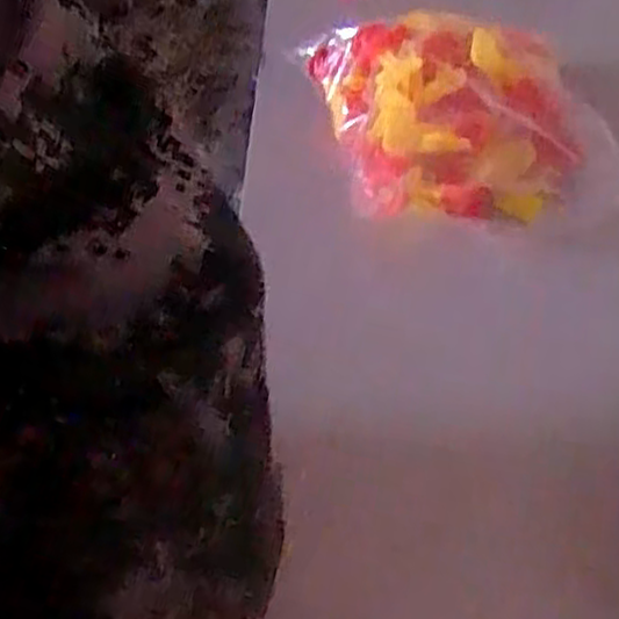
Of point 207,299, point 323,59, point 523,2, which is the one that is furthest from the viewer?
point 523,2

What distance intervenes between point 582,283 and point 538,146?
0.117m

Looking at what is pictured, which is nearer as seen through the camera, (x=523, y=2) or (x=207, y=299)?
(x=207, y=299)

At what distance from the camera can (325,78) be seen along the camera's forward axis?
72.9 centimetres

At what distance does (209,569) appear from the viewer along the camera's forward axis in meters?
0.350

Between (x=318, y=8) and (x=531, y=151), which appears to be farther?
(x=318, y=8)

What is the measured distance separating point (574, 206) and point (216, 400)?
1.306ft

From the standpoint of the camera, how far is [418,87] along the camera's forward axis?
67.0 centimetres

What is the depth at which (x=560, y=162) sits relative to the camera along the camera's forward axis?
2.096 ft

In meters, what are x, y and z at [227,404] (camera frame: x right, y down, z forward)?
(-0.031, 0.036, 0.348)

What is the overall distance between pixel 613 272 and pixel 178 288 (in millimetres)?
429

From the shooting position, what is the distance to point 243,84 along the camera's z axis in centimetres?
83.4

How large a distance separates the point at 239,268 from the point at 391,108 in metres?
0.354

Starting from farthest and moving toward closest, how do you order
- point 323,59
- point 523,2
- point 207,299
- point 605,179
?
point 523,2 > point 323,59 > point 605,179 > point 207,299

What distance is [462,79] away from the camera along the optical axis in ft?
2.179

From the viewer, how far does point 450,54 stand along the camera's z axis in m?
0.660

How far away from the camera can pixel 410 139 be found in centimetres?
66.7

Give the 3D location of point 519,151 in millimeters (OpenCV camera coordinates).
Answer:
(154, -115, 643)

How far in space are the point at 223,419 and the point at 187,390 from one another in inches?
1.00

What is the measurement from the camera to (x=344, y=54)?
70.5 cm

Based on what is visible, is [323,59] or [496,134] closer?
[496,134]

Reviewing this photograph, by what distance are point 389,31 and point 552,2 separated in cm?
31.3

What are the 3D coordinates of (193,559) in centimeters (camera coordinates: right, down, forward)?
(-4.3, 9.3, 34.6)
